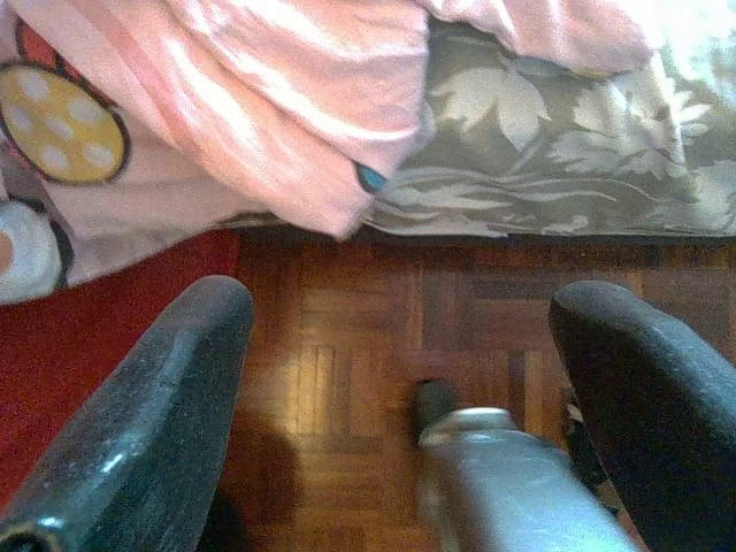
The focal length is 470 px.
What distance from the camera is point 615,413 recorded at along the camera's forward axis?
0.079 m

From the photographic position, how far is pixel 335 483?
673 millimetres

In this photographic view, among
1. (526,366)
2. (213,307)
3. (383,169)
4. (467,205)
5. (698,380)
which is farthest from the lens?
(526,366)

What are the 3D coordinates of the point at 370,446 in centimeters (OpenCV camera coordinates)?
(0.4, 24.7, 67.3)

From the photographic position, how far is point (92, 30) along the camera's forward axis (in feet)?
0.771

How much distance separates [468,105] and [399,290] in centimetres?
41.6

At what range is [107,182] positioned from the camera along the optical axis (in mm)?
303

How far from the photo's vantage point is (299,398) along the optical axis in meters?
0.686

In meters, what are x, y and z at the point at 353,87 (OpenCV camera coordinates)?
(-0.008, -0.103, 0.251)

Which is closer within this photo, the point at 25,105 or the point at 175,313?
the point at 175,313

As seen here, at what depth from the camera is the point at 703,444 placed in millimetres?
60

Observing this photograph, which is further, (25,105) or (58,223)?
(58,223)

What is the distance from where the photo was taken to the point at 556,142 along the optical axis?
31.6cm

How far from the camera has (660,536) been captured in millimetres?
69

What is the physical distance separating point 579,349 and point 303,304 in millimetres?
619

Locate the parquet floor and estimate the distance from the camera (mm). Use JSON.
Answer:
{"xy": [345, 346], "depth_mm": 686}

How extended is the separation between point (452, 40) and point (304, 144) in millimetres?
101

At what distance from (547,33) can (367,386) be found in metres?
0.533
